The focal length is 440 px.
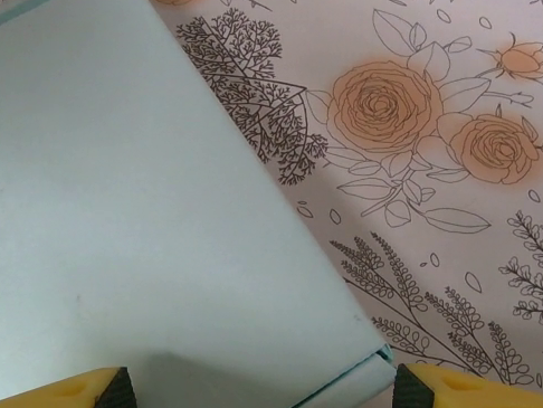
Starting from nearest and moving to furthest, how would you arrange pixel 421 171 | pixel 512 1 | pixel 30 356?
pixel 30 356
pixel 421 171
pixel 512 1

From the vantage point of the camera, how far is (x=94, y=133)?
117mm

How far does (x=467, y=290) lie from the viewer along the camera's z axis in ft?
0.448

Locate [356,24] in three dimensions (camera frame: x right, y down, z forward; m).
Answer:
(0.034, -0.071, 0.176)

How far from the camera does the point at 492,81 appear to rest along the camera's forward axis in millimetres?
162

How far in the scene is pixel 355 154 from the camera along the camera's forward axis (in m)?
0.156

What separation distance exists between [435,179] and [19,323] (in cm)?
13.2

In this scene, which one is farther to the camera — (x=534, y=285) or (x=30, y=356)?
(x=534, y=285)

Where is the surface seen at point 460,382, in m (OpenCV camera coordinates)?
(0.035, 0.033, 0.079)

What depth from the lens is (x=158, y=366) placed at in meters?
0.095

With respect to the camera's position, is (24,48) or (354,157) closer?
(24,48)

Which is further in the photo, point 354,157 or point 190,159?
point 354,157

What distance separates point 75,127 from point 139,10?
4.3 cm

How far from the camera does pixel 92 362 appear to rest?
9.7cm

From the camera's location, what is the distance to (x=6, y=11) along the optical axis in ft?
0.441

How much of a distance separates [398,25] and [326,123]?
52 millimetres

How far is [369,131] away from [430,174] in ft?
0.087

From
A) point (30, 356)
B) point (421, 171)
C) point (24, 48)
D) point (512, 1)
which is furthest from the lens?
point (512, 1)

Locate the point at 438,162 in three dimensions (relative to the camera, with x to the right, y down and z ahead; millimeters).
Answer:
(58, -14, 153)

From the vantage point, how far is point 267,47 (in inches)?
6.91

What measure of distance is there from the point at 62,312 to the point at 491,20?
0.180 m

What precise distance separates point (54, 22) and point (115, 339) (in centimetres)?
9.9

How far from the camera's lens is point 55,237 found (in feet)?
0.353
